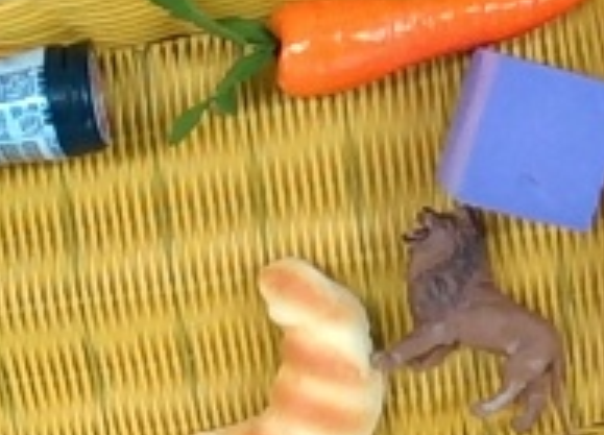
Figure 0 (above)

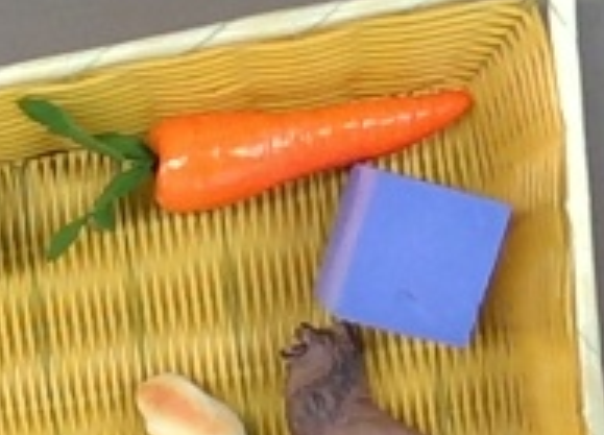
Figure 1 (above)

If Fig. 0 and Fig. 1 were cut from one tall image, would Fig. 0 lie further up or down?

down

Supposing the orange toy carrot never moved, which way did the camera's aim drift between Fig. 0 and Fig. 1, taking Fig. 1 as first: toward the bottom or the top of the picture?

the bottom

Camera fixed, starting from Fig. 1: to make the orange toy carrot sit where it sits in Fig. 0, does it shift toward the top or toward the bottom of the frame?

toward the top

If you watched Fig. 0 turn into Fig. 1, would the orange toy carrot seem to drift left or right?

left

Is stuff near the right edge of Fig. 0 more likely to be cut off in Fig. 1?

no

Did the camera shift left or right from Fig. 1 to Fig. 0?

left

